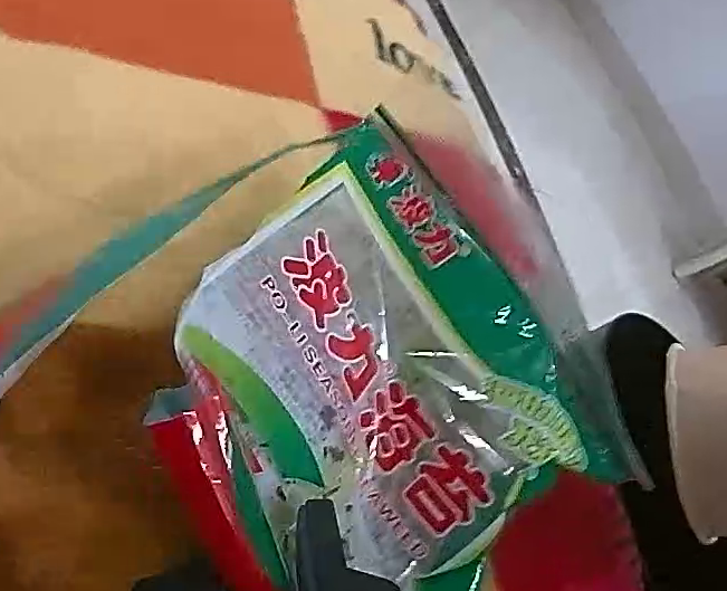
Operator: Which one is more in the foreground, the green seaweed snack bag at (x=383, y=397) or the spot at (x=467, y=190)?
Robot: the green seaweed snack bag at (x=383, y=397)
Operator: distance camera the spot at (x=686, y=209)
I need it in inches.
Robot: Maybe 99.7 in.
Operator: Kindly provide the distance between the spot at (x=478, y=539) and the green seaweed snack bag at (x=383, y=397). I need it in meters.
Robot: That's roughly 0.034 m.
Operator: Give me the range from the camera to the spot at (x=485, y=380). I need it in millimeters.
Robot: Approximately 137 mm.
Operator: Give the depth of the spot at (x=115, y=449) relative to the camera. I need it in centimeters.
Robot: Roughly 12.1 cm.
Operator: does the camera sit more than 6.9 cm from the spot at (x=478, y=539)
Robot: Yes
